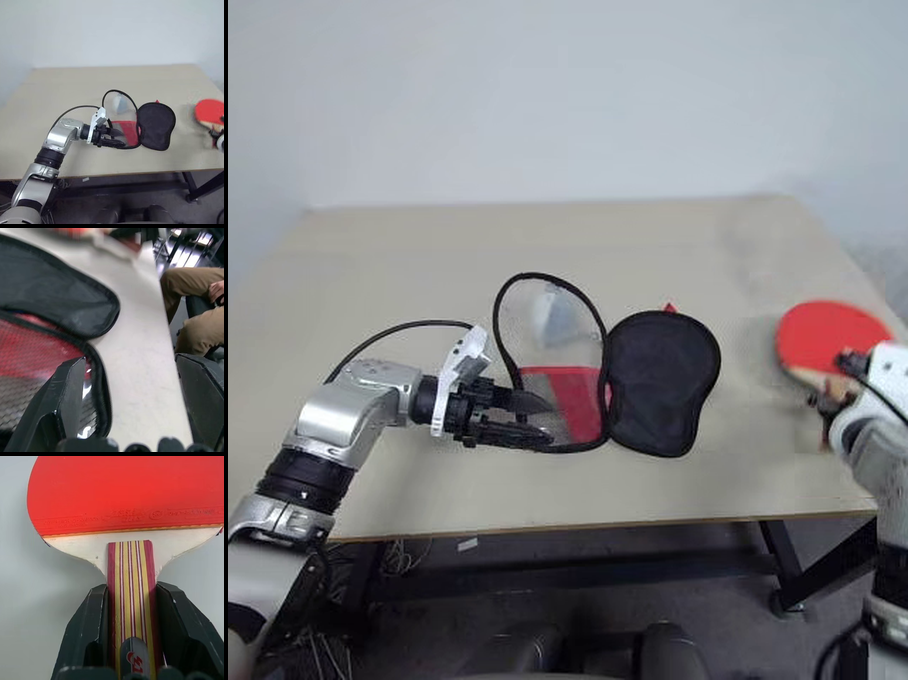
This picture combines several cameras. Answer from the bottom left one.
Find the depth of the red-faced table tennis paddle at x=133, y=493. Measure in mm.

About 111mm.

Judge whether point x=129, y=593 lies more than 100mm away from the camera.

no

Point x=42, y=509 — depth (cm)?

The depth is 11.4cm.

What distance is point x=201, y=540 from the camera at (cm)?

It's about 10.3cm away.

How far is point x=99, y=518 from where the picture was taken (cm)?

That's 11.0cm.

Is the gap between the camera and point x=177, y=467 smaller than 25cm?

yes

